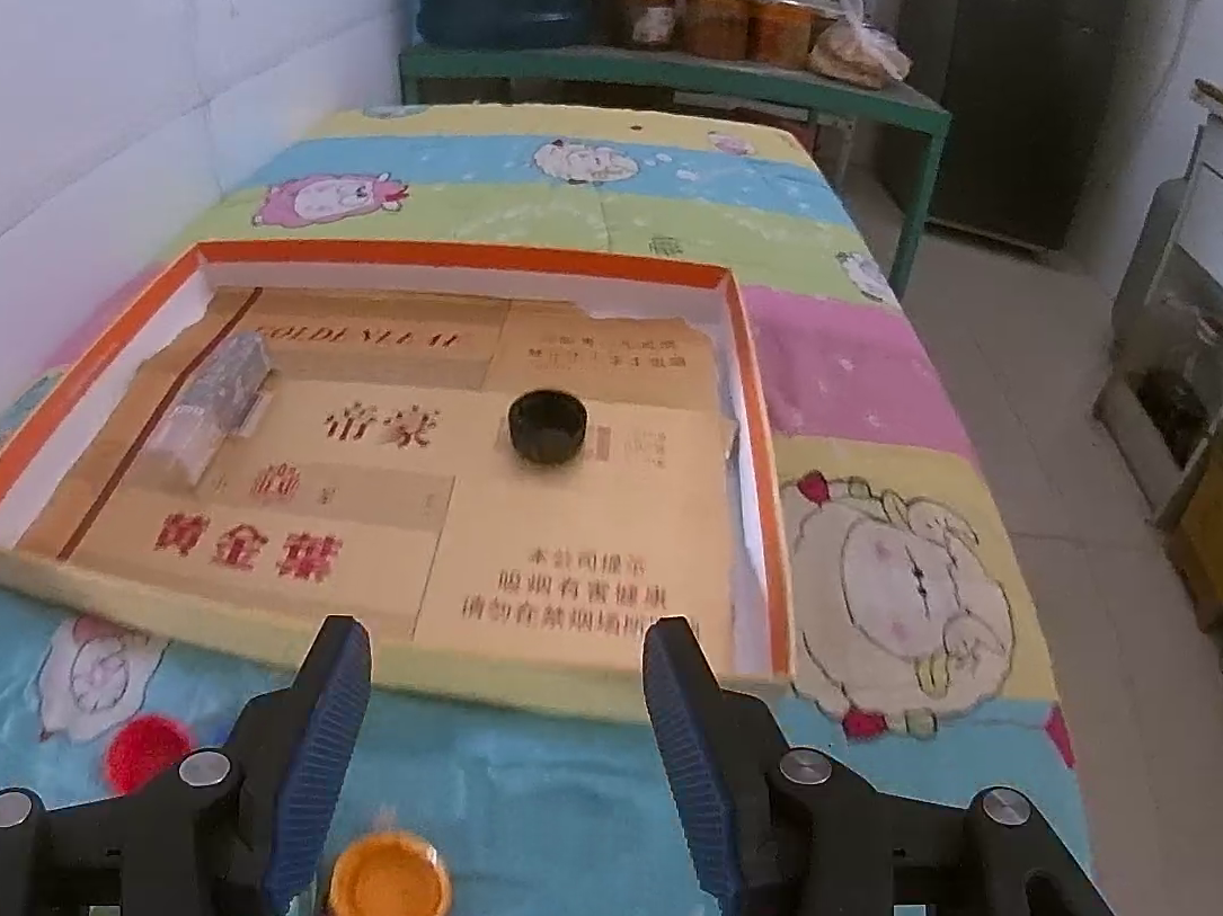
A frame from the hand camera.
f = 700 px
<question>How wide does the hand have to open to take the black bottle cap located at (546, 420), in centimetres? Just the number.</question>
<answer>3.0</answer>
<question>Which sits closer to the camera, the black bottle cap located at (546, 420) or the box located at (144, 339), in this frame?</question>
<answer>black bottle cap</answer>
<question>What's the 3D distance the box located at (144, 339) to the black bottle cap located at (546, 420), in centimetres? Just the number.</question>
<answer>21.9</answer>
